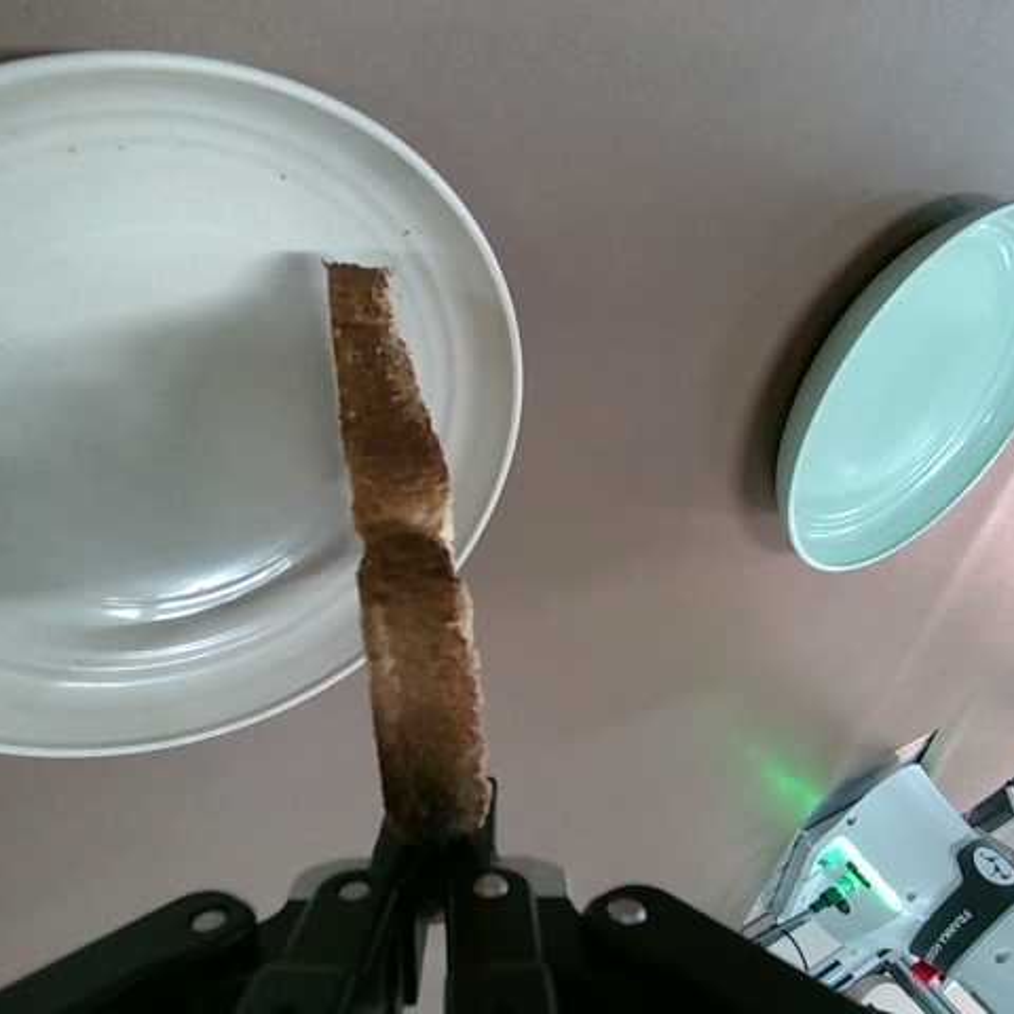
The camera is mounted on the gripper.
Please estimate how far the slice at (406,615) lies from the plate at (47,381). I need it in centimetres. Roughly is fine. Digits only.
12
